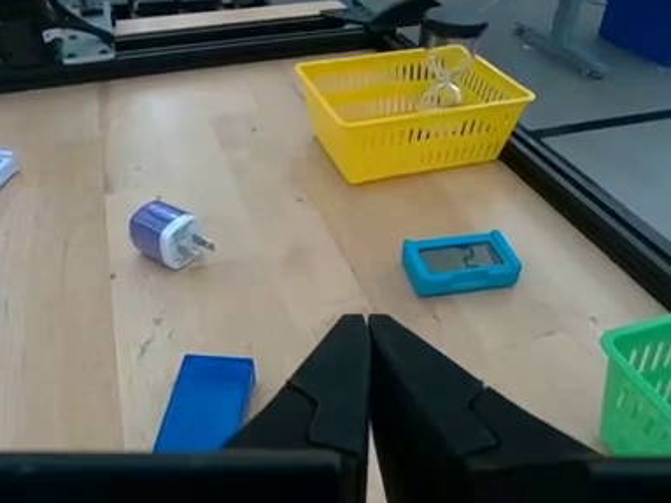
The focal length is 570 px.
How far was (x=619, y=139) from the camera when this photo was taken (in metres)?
2.133

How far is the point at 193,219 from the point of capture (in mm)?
337

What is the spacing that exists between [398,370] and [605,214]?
0.335 metres

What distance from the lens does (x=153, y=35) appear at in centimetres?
59.9

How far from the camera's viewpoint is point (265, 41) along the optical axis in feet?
1.953

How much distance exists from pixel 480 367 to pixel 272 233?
157 mm

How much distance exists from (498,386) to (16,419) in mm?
232

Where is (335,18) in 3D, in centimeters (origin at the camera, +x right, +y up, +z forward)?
(-0.1, 26.8, 64.6)

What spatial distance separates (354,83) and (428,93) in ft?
0.201

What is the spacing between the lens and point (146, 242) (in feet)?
1.107

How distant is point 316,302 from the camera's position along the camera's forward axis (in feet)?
1.072

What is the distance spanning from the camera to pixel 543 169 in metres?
0.410

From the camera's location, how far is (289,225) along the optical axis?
0.381m

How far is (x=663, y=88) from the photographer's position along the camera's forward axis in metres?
2.488

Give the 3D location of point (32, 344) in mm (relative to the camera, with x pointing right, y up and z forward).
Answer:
(-162, -49, 295)

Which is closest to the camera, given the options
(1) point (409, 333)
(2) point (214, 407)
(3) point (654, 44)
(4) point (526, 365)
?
(1) point (409, 333)

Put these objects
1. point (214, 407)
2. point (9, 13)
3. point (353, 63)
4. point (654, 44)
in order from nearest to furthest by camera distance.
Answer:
point (214, 407), point (353, 63), point (9, 13), point (654, 44)

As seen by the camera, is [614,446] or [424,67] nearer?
[614,446]

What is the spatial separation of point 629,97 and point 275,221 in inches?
97.22

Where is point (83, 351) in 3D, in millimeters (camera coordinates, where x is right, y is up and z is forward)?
(-133, -52, 294)

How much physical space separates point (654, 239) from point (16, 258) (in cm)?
39.3

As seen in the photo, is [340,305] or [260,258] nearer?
[340,305]

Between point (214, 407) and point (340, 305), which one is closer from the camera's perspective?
point (214, 407)
